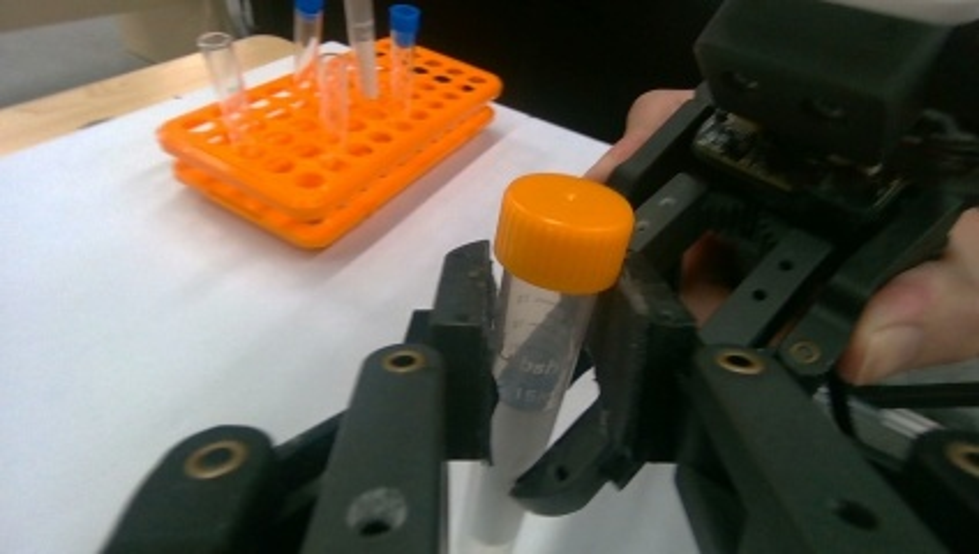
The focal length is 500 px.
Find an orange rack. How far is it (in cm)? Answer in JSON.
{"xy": [301, 178], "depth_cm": 29.1}
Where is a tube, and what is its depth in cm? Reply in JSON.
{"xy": [566, 215], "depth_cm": 7.7}
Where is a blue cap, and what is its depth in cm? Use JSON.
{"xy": [405, 31], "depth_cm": 29.2}
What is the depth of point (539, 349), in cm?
8.9
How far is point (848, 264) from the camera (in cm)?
10.9
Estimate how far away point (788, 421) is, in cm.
5.8
